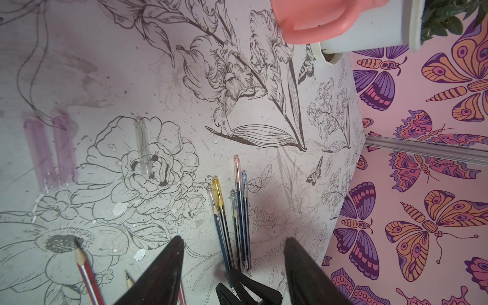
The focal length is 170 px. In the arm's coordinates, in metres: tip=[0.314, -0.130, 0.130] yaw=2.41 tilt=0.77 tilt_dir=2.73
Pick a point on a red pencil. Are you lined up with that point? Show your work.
Red pencil: pixel (82, 261)
Going straight down, the gripper lands at: (159, 178)
Gap right in the image ≈ -0.071 m
Gap up in the image ≈ -0.050 m
Image right, in the arm's axes = (cos(yaw), sin(yaw)) = (cos(2.41), sin(2.41)) = (-0.744, 0.668)
Image up, in the arm's axes = (-sin(yaw), cos(yaw)) = (-0.668, -0.744)
Move = gap right · image right + gap up · image up = -0.071 · (-0.744, 0.668) + (-0.050) · (-0.668, -0.744) = (0.086, -0.010) m
Target = tip + move = (0.314, -0.130) + (0.086, -0.010) = (0.400, -0.140) m
Length of the move = √(0.086² + (-0.010)²) = 0.087 m
Lined up (within 0.02 m)? 0.087 ≥ 0.02, so no
